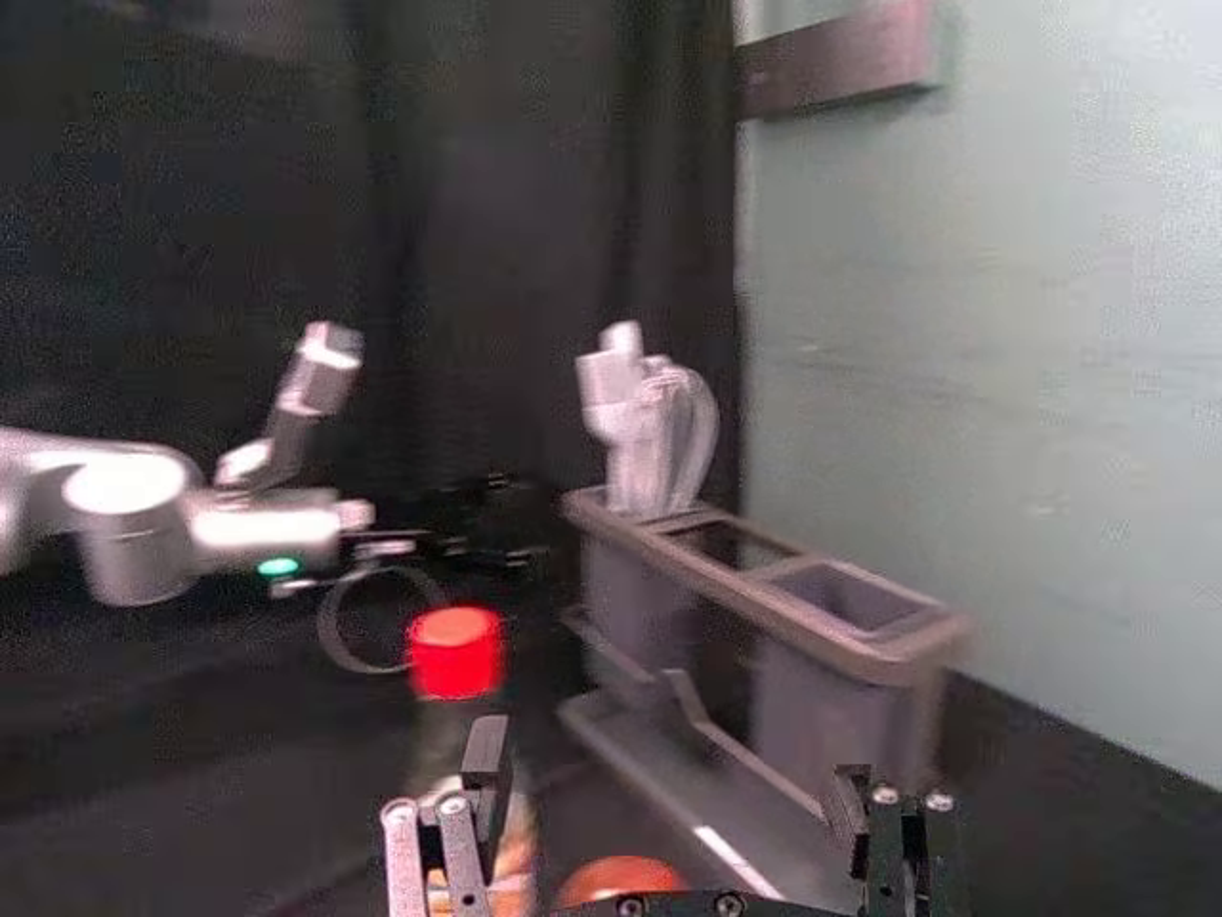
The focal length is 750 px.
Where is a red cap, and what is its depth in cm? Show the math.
Position in the image: (451, 640)
Edges: (407, 653), (501, 653)
Span in pixels = 501 - 407 = 94 px
Physical span ≈ 3.3 cm
Distance = focal length · physical span / span in pixels = 750 · 3.3 / 94 = 26.3 cm
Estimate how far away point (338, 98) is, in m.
0.796
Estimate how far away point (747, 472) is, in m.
1.121
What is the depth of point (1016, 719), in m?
0.509
